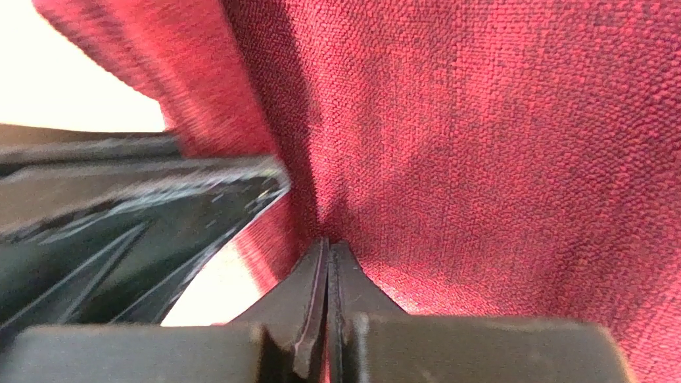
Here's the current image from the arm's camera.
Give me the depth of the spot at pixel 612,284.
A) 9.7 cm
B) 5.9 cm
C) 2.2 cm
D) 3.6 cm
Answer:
A) 9.7 cm
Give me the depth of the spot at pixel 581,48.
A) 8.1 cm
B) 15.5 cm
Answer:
A) 8.1 cm
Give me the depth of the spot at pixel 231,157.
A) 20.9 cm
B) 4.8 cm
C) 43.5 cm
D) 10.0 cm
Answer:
D) 10.0 cm
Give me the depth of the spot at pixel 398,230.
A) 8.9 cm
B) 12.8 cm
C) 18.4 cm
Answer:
B) 12.8 cm
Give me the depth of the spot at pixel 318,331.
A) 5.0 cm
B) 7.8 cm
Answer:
B) 7.8 cm
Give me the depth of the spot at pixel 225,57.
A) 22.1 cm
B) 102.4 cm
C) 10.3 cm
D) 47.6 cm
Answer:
C) 10.3 cm
